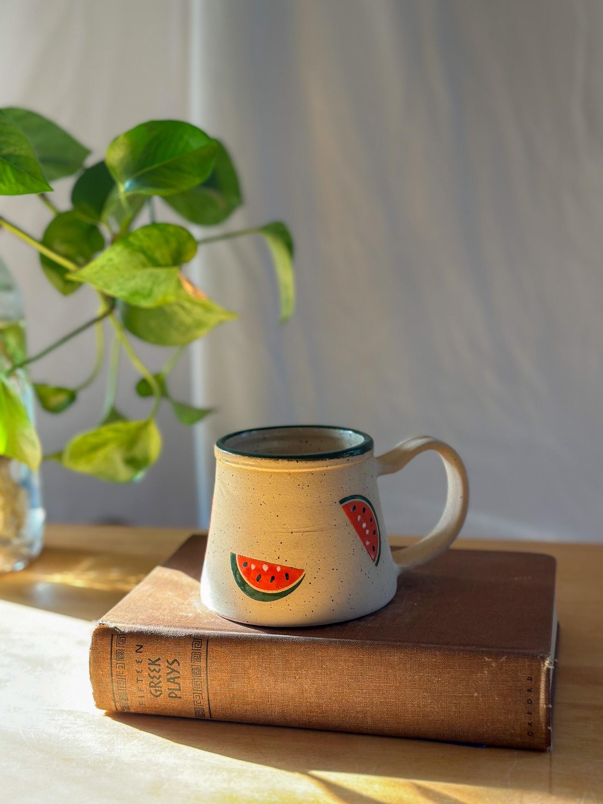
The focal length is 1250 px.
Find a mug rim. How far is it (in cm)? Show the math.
Position in the image: (299, 457)
Opposite edges: (215, 444), (373, 444)
Apparent size = 373 - 215 = 158 px
True size: about 7.4 cm
Distance from the camera = focal length * true size / apparent size = 1250 * 7.4 / 158 = 58.5 cm
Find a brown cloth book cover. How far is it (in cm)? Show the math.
Position in the image: (354, 665)
Opposite edges: (90, 658), (553, 652)
Apparent size = sqrt((553 - 90)^2 + (658 - 652)^2) = 463 px
True size: about 21.1 cm
Distance from the camera = focal length * true size / apparent size = 1250 * 21.1 / 463 = 57.0 cm
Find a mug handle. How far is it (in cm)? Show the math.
Position in the image: (451, 505)
Opposite edges: (425, 436), (435, 556)
Apparent size = sqrt((435 - 425)^2 + (556 - 436)^2) = 120 px
True size: about 6.1 cm
Distance from the camera = focal length * true size / apparent size = 1250 * 6.1 / 120 = 63.5 cm
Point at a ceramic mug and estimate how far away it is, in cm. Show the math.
Position in the image: (312, 524)
Opposite edges: (206, 558), (466, 476)
Apparent size = sqrt((466 - 206)^2 + (558 - 476)^2) = 273 px
True size: about 12.7 cm
Distance from the camera = focal length * true size / apparent size = 1250 * 12.7 / 273 = 58.2 cm
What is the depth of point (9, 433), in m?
0.688
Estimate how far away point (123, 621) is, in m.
0.590
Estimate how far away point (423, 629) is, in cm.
57.7
